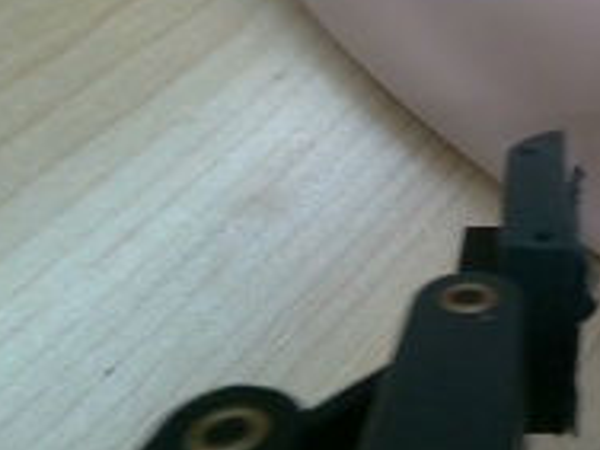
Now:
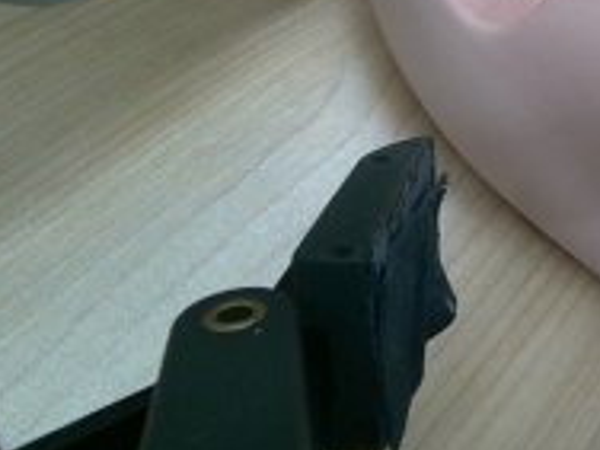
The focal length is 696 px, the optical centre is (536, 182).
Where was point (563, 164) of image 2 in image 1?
[418, 23]
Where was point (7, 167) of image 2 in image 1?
out of view
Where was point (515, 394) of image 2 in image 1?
[373, 290]
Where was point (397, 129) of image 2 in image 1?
out of view
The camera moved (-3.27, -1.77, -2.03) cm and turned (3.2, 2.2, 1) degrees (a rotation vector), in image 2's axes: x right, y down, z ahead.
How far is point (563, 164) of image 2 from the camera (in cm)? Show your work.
In image 1: (418, 23)
Lens distortion: small
Corrected for the turn = (418, 23) rotated by (-3.2, -2.2, -1) degrees = (389, 65)
Disparity in x = 389 − 563 = -174 px
Pixels from centre = 389 − 536 = -147 px
Depth = (focal length × move right − pixels from centre × move ahead) ÷ disparity = (696 × (-3.27) − (-147) × (-2.03)) ÷ (-174) = (-2275.92 − 298.41) ÷ (-174) = -2574.33 ÷ (-174) = 14.8 cm
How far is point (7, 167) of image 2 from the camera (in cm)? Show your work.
In image 1: out of view, so can't triangulate
Estimated depth ≈ 14.5 cm
